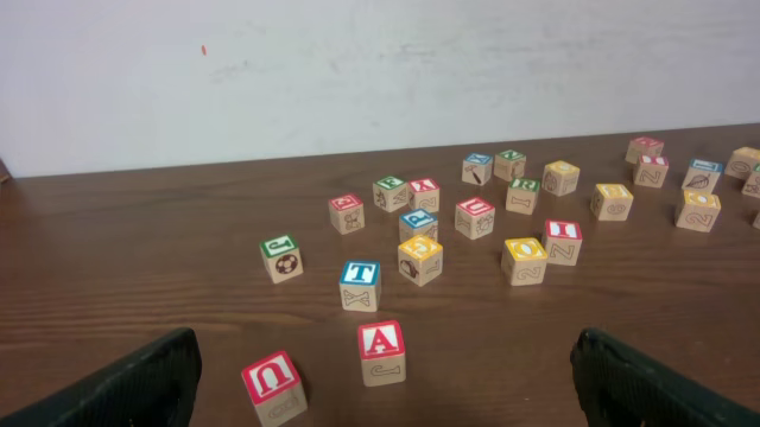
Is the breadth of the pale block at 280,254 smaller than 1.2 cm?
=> No
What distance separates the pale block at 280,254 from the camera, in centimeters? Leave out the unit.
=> 35.0
